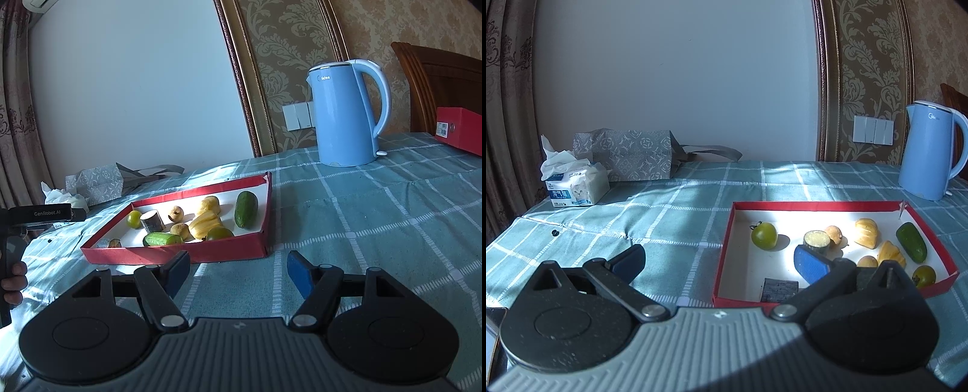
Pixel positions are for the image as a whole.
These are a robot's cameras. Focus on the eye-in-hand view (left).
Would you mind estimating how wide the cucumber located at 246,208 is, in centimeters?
3.2
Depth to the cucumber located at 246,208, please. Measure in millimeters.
307
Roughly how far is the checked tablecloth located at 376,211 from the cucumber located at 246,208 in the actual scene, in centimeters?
18.1
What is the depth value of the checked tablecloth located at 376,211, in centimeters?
26.4
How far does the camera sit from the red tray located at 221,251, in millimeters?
247
